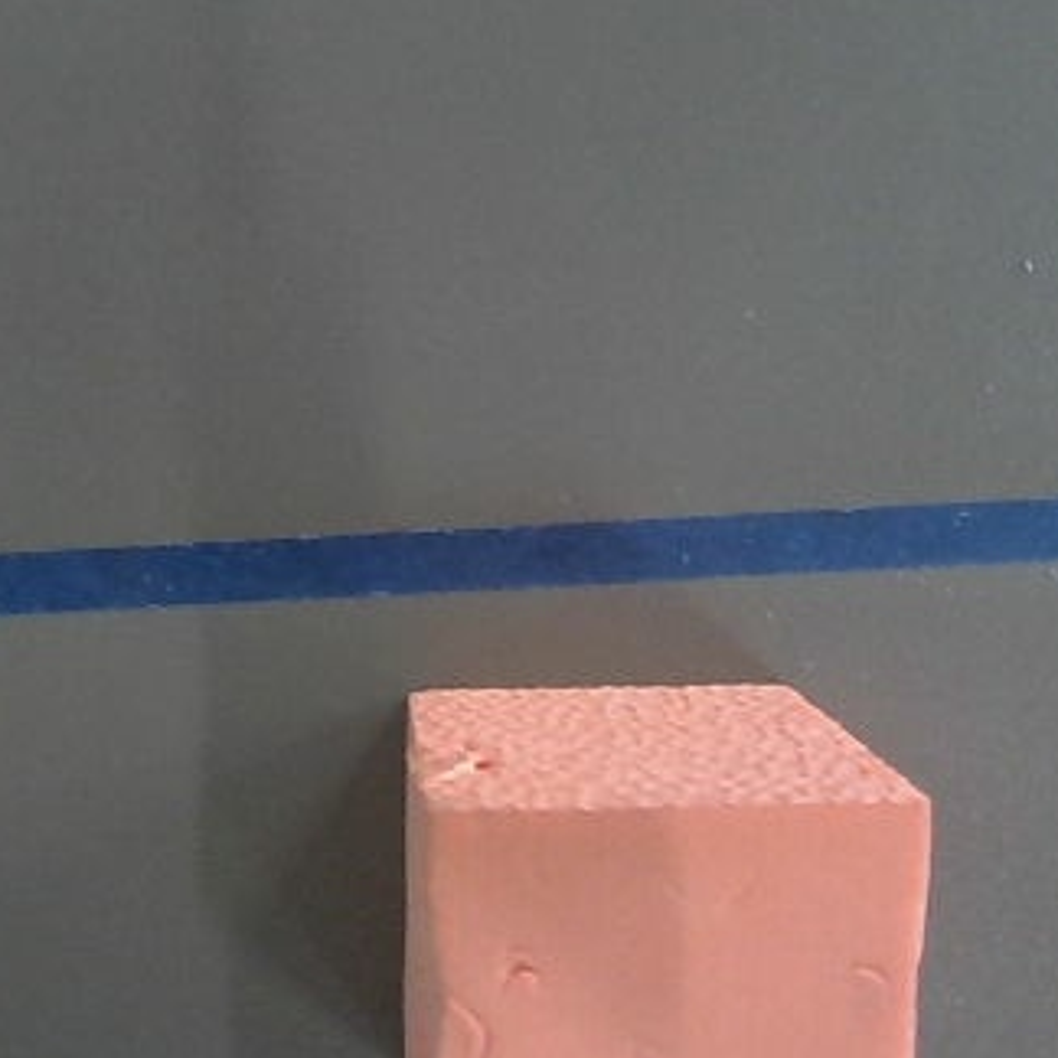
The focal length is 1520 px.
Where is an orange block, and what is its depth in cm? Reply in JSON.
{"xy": [671, 883], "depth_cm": 17.5}
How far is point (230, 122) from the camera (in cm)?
22.9
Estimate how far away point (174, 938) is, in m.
0.24
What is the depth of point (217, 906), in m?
0.24
